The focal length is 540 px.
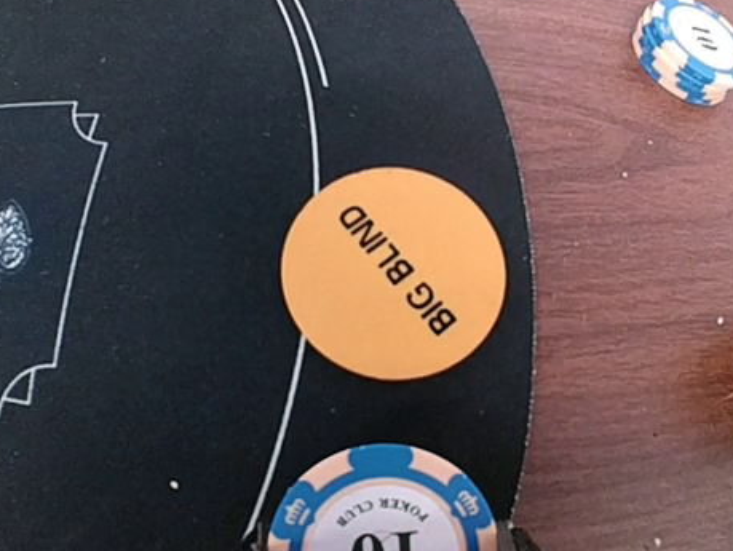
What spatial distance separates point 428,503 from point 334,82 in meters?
0.10

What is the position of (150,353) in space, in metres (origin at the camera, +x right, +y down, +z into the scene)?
(-0.047, 0.017, 0.111)

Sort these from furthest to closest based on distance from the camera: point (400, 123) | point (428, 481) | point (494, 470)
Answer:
point (400, 123), point (494, 470), point (428, 481)

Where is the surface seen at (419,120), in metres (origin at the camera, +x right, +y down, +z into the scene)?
(0.013, -0.039, 0.134)

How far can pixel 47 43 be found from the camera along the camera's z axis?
139 millimetres

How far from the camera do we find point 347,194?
122 mm

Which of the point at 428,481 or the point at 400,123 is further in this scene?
the point at 400,123

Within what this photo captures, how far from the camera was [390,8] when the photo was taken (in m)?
0.15

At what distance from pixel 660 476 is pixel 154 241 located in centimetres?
13.1

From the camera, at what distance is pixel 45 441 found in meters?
0.10

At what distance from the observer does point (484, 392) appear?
0.11 m

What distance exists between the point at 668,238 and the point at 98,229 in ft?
0.48

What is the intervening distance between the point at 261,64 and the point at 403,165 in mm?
49

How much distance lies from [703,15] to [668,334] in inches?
4.47

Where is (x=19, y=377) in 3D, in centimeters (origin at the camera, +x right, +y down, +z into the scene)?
(-8.0, 2.4, 10.7)

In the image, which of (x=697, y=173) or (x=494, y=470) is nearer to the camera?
(x=494, y=470)

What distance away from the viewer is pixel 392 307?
11.4cm

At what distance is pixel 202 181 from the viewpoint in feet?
0.41

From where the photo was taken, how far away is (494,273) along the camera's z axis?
0.386 feet

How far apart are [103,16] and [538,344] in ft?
0.52

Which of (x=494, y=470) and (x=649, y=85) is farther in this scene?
(x=649, y=85)

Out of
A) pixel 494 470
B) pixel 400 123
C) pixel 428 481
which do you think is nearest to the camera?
pixel 428 481

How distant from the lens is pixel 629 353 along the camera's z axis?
0.390 ft
